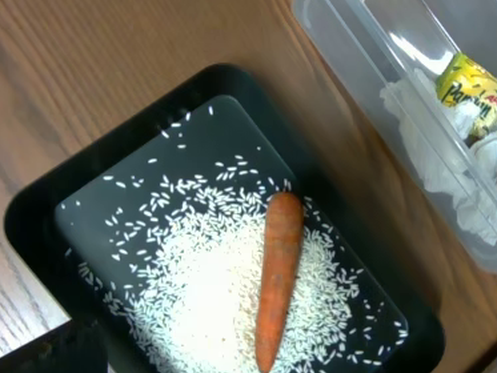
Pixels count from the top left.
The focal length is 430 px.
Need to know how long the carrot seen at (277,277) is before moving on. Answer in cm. 13.2 cm
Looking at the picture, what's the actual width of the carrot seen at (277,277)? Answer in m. 0.025 m
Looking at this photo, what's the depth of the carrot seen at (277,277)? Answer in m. 0.309 m
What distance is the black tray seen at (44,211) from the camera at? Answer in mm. 294 mm
